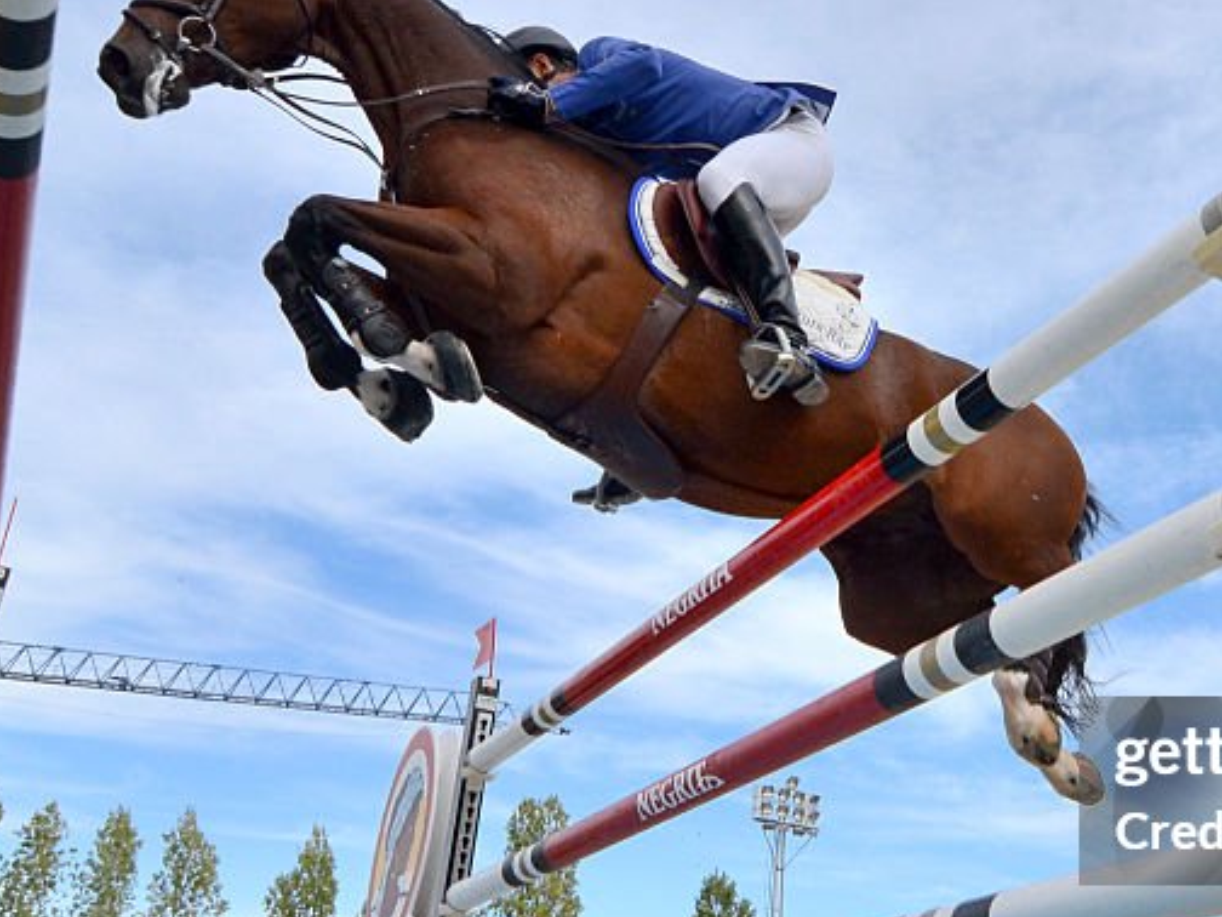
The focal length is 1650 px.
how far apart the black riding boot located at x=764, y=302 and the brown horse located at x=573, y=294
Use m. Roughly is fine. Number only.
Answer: 0.4
